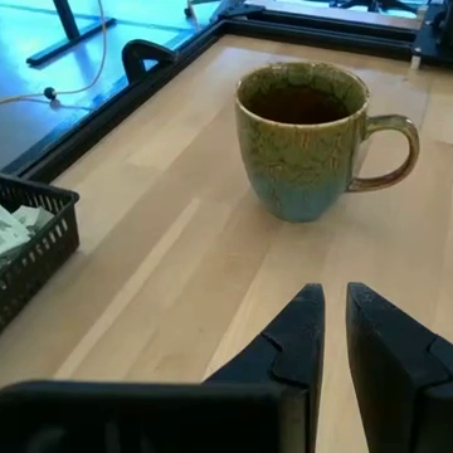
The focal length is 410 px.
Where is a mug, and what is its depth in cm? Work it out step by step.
Position in the image: (298, 107)
Endpoints: (292, 63), (349, 192)
Size in pixels = sqrt((349 - 292)**2 + (192 - 63)**2) = 141 px
Physical size ~ 11.8 cm
Distance from the camera = focal length * physical size / size in pixels = 410 * 11.8 / 141 = 34.3 cm
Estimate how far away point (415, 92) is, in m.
0.531
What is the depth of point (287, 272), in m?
0.330
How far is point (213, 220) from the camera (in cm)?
37.0
